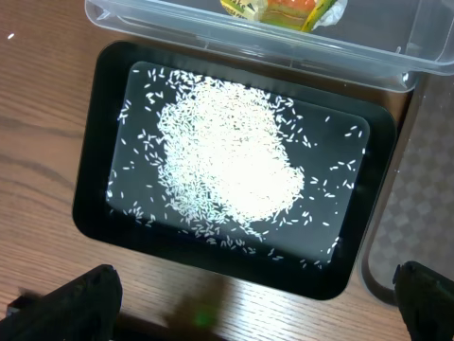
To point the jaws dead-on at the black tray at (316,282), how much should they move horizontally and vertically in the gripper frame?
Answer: right: 6.3 cm and down: 16.8 cm
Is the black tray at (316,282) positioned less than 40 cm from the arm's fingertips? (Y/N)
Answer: Y
